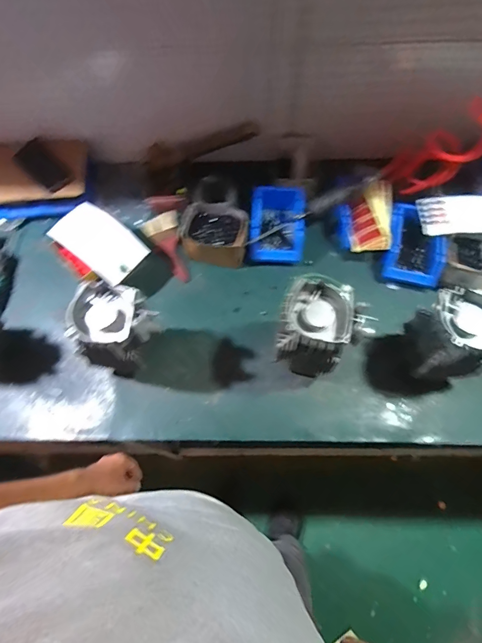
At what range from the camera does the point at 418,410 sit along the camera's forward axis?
794 mm

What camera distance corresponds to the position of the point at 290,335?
0.694m

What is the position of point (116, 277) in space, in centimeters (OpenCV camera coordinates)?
(-27.7, -9.9, 83.5)

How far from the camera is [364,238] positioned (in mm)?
884

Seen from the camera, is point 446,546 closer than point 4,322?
No

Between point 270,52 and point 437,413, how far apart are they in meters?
0.848

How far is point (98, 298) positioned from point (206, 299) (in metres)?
0.282

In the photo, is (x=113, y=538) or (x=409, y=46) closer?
(x=113, y=538)

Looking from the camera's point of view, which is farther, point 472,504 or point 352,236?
point 472,504

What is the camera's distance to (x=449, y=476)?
1383mm

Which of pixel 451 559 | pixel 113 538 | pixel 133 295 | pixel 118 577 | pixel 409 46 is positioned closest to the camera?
pixel 118 577

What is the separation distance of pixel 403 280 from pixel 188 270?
0.517 m

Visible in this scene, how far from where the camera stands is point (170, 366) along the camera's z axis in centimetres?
85.8

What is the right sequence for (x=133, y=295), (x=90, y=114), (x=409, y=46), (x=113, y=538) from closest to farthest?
(x=113, y=538) → (x=133, y=295) → (x=409, y=46) → (x=90, y=114)

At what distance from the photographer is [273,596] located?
0.295 m

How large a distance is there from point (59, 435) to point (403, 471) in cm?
122.3

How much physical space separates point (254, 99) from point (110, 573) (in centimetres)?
96.6

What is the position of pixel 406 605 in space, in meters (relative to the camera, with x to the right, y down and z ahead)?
(0.556, 0.951, 1.255)

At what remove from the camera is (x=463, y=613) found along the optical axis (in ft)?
4.015

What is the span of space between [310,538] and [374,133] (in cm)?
131.4

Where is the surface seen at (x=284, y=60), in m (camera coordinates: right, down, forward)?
(0.096, -0.569, 0.819)

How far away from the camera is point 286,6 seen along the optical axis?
718 millimetres

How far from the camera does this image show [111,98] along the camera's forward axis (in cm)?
103.5
